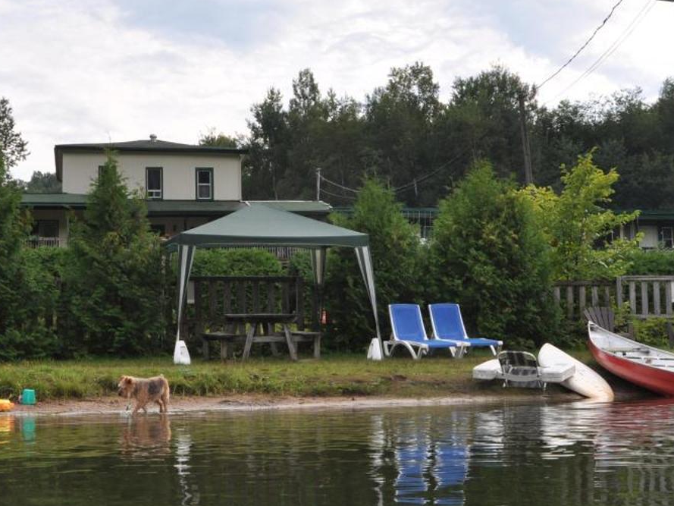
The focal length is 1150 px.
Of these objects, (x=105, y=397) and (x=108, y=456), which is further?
(x=105, y=397)

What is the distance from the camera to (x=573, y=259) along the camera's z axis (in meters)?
27.4

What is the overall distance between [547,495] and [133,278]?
47.4 feet

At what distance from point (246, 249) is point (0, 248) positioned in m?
5.35

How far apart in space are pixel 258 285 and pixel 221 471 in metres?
13.3

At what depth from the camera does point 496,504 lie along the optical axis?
810cm

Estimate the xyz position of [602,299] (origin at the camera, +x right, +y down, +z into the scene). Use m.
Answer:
(5.23, 0.92, 23.19)

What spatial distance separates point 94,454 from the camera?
11.2 meters

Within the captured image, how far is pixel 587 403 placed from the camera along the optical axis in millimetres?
17360

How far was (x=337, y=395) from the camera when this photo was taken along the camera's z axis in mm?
17642

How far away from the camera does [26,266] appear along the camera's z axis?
2111 cm

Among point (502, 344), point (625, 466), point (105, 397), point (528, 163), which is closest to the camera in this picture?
point (625, 466)

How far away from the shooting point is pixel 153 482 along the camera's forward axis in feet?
30.1

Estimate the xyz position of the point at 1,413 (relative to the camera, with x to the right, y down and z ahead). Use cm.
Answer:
(-458, 219, 1538)

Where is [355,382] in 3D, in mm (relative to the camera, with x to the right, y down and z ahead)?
(273, 2038, 18087)

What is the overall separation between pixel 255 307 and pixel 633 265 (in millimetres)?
12573

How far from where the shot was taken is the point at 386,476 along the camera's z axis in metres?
9.57

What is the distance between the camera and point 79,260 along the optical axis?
71.3 ft

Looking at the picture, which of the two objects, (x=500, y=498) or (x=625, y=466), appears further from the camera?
(x=625, y=466)

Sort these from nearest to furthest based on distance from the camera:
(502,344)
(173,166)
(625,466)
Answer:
(625,466), (502,344), (173,166)

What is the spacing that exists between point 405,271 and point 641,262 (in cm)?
1129

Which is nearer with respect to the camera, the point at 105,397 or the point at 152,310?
the point at 105,397

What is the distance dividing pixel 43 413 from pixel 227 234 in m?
6.08
